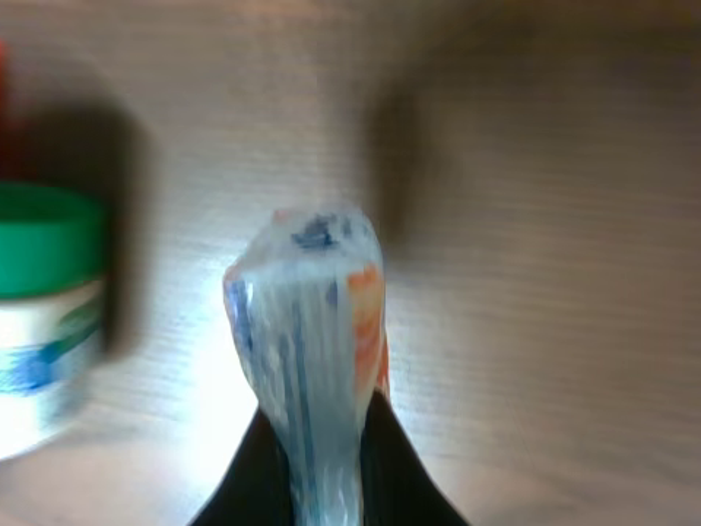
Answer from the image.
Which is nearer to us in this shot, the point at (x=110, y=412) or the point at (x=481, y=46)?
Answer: the point at (x=481, y=46)
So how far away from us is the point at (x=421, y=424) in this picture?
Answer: 0.204 m
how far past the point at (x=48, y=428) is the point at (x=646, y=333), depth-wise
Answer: 0.030 m
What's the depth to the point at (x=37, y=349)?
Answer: 0.146 m
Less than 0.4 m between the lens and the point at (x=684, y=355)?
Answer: yes
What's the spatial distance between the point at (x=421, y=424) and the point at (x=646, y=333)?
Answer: 0.093 m
